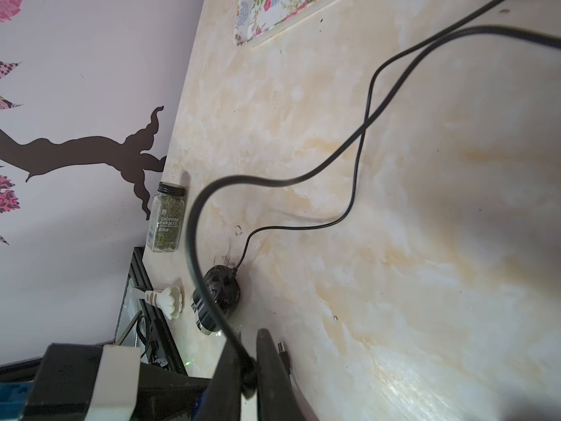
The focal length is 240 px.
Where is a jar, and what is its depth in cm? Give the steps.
Location: (168, 201)
Endpoints: (161, 251), (171, 183)
Span in pixels = sqrt((171 - 161)^2 + (251 - 183)^2) = 69 px
True span: about 10.8 cm
Distance = focal length * true span / span in pixels = 240 * 10.8 / 69 = 37.6 cm
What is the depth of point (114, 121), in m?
0.491
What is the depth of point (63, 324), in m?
0.587
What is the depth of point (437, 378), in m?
0.142
